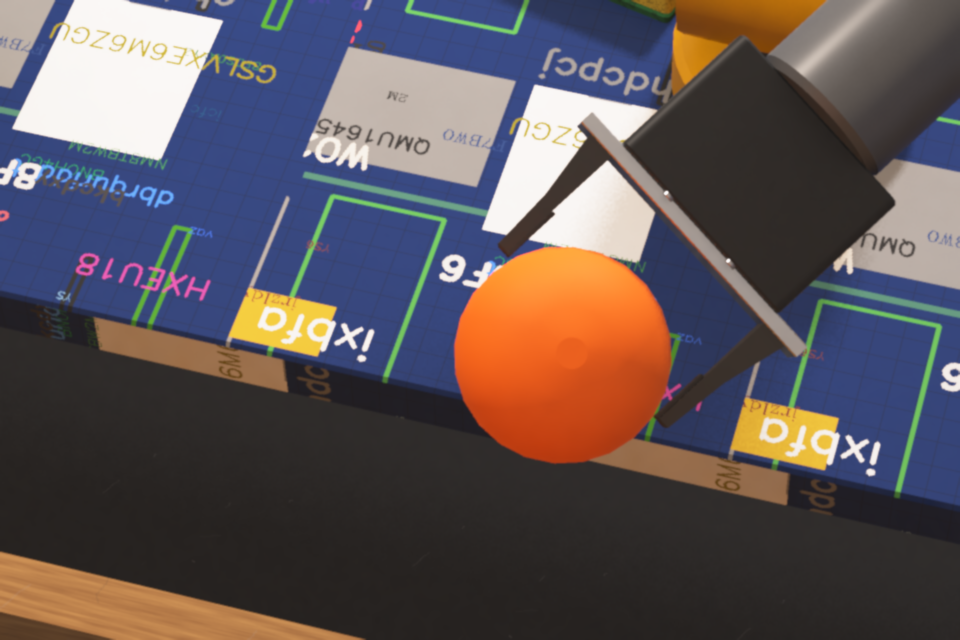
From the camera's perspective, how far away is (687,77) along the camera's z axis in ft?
5.07

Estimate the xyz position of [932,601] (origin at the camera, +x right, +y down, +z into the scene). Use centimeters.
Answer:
(31.8, 19.8, 223.4)

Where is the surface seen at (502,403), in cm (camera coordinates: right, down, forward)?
(0.8, 3.0, 115.0)

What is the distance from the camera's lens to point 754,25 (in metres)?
1.49

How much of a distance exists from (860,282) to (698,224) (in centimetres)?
35.0

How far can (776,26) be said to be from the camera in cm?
148.3

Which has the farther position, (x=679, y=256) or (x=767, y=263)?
(x=679, y=256)

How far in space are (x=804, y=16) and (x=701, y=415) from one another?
19.1cm

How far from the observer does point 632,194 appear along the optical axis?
60.84 inches

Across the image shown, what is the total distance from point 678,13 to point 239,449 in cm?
89.8

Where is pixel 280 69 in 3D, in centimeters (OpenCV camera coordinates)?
(-10.0, -12.6, 159.8)

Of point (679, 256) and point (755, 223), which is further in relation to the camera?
point (679, 256)

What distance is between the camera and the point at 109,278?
152.0cm

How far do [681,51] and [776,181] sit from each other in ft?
1.27

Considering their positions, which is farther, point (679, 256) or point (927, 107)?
point (679, 256)

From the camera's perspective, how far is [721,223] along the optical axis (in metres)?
1.18

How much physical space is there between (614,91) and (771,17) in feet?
0.42

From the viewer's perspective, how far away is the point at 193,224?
1.54 m

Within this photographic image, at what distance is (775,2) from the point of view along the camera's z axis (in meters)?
1.48

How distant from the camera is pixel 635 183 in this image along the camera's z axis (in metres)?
1.18

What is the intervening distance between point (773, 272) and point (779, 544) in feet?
3.63
